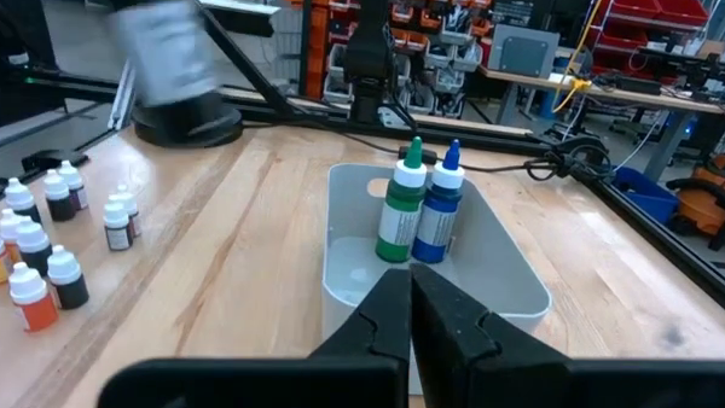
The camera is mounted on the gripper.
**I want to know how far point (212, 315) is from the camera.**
29.3 centimeters.

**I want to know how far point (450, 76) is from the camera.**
209.3 centimeters.

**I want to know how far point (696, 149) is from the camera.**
320.2 centimeters.

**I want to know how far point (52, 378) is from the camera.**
23.5 centimeters.

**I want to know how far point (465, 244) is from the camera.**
35.9 centimeters.

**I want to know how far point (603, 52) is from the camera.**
352.7 centimeters.

